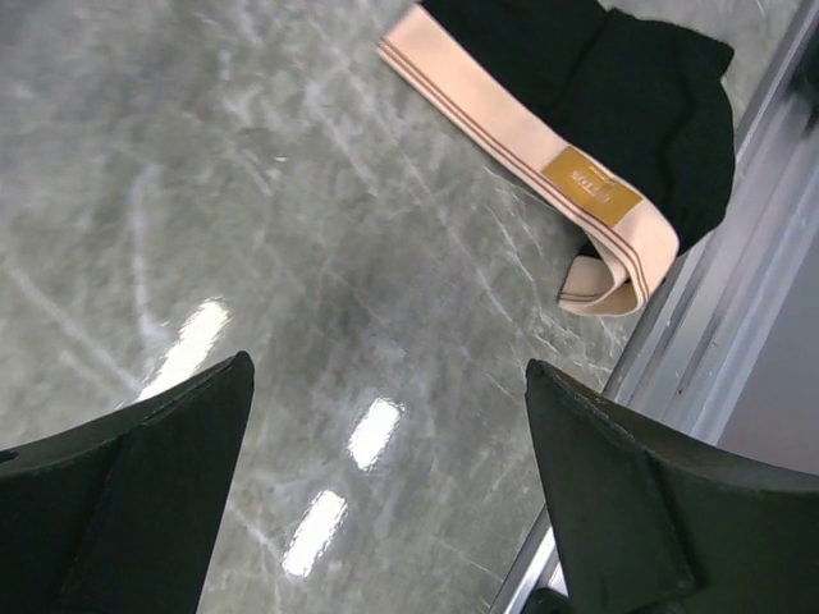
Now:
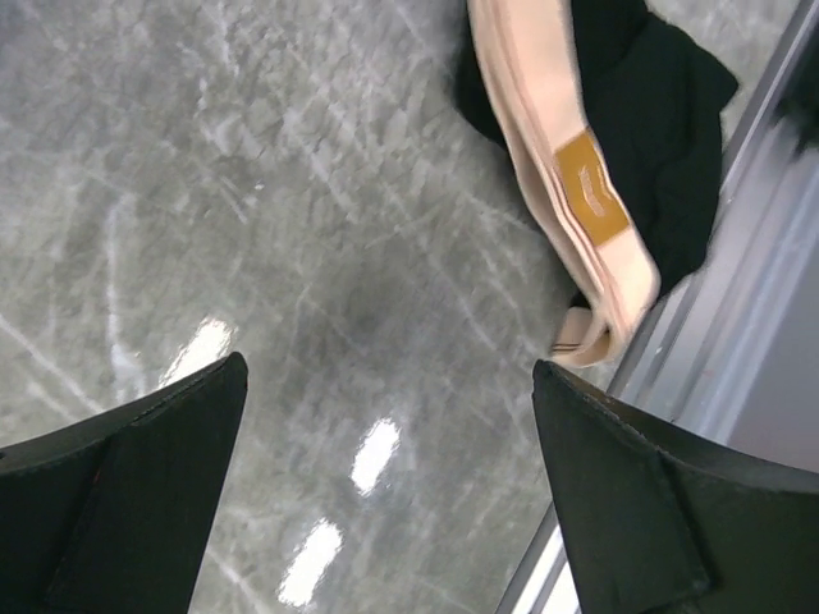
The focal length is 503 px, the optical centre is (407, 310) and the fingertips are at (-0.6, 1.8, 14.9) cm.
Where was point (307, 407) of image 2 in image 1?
[330, 376]
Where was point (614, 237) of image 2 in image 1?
[627, 214]
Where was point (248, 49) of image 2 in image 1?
[270, 20]
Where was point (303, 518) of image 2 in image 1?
[327, 483]
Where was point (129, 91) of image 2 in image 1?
[151, 62]
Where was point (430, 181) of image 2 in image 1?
[449, 154]
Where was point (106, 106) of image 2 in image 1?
[129, 77]
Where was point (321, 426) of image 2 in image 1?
[344, 394]
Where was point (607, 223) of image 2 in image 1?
[616, 205]
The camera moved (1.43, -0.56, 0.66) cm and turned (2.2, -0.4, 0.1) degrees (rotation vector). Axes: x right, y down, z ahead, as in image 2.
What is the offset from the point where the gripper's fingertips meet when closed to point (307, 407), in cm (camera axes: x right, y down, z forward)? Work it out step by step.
Match in image 1: (330, 376)
Lens distortion: small
With the camera's turn undone = (330, 376) rotated by (-2.2, 0.4, -0.1) degrees = (333, 396)
Shift in x = 333 - 307 = 26 px
Pixels from centre = 333 - 407 = -74 px
Depth = (focal length * move right - pixels from centre * move ahead) / shift = (503 * 1.43 - (-74) * 0.66) / 26 = (719.29 - (-48.84)) / 26 = 768.13 / 26 = 29.5 cm
Right of the camera = (x - centre x) * depth / focal length = (307 - 407) * 29.5 / 503 = -5.9 cm
Down from the camera = (y - centre y) * depth / focal length = (407 - 310) * 29.5 / 503 = 5.7 cm
Offset = (right, down, depth) - fingertips = (-5.9, 5.7, 29.5) - (-0.6, 1.8, 14.9) = (-5.3, 3.9, 14.6) cm
Between the fingers? no
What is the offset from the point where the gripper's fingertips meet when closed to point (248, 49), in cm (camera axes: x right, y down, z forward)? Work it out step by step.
Match in image 1: (270, 20)
Lens distortion: small
With the camera's turn undone = (270, 20) rotated by (-2.2, 0.4, -0.1) degrees = (276, 46)
Shift in x = 276 - 248 = 28 px
Pixels from centre = 276 - 407 = -131 px
Depth = (focal length * move right - pixels from centre * move ahead) / shift = (503 * 1.43 - (-131) * 0.66) / 28 = (719.29 - (-86.46)) / 28 = 805.75 / 28 = 28.8 cm
Right of the camera ~ -9.2 cm
Down from the camera ~ -15.1 cm
Offset = (right, down, depth) - fingertips = (-9.2, -15.1, 28.8) - (-0.6, 1.8, 14.9) = (-8.6, -16.9, 13.9) cm
Between the fingers? no
